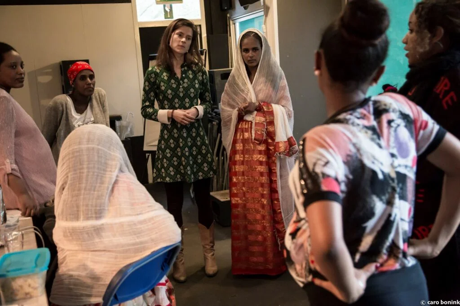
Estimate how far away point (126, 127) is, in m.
4.93
